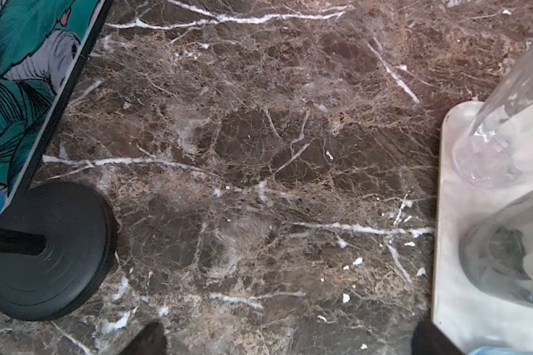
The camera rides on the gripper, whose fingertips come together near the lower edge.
The axial distance from the jaws to the black round disc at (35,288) is 5 inches.
Lining my fingers up with the black round disc takes a sideways move of 8 inches left.
